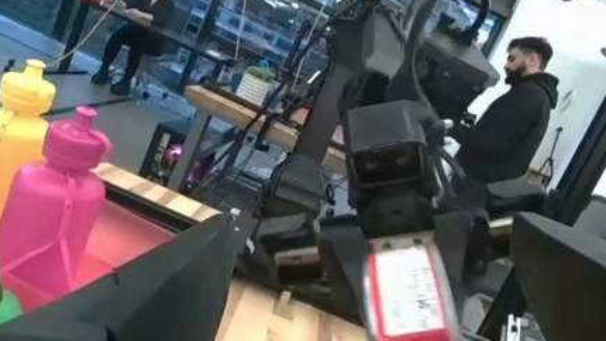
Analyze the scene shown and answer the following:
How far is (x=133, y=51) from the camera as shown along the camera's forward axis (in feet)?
14.743

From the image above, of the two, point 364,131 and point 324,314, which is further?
point 324,314

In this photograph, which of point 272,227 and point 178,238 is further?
point 272,227

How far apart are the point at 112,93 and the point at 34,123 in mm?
4398

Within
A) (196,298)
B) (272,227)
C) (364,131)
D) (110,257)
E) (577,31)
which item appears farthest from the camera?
(577,31)

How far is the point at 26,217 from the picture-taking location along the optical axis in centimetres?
39.7

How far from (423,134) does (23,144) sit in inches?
15.75

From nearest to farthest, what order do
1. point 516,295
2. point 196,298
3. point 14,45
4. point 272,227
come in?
point 196,298
point 272,227
point 516,295
point 14,45

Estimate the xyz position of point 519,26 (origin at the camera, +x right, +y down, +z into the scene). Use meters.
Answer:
(2.128, -1.420, 4.268)

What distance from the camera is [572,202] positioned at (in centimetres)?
60.1

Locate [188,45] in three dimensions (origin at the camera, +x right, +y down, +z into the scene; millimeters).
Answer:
(-1069, -1173, 4327)

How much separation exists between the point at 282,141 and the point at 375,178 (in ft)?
5.291

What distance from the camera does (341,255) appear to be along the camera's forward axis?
0.276 m

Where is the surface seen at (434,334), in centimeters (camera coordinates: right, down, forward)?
(5.2, 6.5, 17.8)

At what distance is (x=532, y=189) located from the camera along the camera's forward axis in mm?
269

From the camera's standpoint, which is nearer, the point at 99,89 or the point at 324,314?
the point at 324,314

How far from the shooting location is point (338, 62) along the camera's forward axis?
23.92 inches

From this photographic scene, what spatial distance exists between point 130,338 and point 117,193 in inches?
27.88

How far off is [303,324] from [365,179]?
38.7 centimetres

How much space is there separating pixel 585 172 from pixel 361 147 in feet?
1.573

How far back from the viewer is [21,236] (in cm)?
40.1

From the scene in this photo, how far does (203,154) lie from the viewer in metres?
2.338

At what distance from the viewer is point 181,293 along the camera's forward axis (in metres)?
0.078
